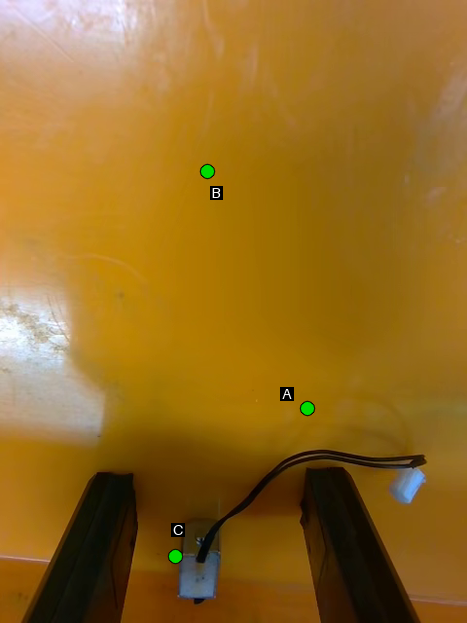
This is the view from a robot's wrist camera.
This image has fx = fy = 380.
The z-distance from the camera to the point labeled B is 0.064 m.
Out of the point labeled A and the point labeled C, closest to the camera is the point labeled A.
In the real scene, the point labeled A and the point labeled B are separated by 0.057 m, point to point.
